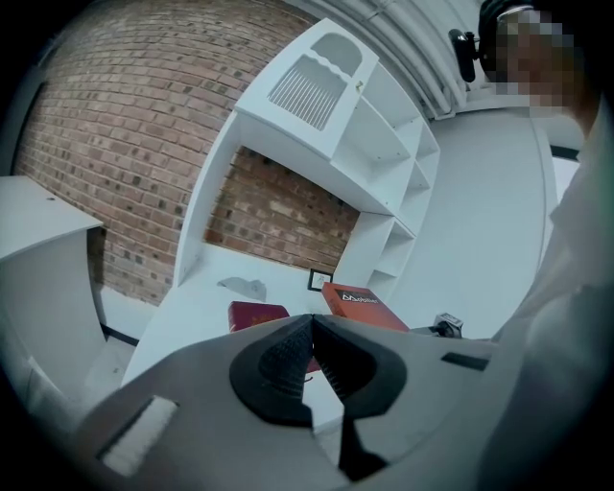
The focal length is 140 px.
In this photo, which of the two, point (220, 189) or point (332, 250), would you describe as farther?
point (332, 250)

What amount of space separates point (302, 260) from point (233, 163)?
0.60 meters

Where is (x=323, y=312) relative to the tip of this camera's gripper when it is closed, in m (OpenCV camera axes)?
(0.049, 0.234, 0.469)

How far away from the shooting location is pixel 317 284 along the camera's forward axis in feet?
2.53

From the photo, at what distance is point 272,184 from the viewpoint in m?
0.65

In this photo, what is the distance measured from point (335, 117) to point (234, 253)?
2.078ft

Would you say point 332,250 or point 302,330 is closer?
point 302,330

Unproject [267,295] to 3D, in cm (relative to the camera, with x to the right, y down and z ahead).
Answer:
(-16.4, 19.7, 52.2)

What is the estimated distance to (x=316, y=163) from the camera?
0.45 meters

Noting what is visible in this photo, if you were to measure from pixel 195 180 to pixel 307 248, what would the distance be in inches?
25.55

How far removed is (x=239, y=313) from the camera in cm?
31.3

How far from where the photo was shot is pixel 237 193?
0.59 metres

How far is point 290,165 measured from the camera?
553 millimetres

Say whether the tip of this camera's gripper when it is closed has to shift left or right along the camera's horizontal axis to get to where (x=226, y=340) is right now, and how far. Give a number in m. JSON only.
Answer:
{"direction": "left", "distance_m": 0.053}

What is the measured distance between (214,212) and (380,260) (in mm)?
983

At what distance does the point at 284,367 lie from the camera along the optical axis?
2.74 inches

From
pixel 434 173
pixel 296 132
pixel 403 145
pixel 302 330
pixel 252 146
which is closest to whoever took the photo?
pixel 302 330

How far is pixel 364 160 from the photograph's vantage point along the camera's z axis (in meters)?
0.73

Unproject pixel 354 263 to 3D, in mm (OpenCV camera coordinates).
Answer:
(232, 100, 740)

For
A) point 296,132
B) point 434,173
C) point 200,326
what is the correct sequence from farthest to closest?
point 434,173 > point 296,132 > point 200,326

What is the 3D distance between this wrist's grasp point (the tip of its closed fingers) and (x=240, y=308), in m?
0.31

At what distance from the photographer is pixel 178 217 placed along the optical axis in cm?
50.7

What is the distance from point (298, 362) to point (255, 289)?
18.39 inches

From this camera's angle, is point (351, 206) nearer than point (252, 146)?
No

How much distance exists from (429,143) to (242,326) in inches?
51.50

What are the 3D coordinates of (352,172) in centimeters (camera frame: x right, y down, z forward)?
(22.8, -39.0, 71.9)

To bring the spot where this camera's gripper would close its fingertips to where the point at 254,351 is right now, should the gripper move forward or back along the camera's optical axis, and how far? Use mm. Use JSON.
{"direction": "back", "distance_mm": 53}
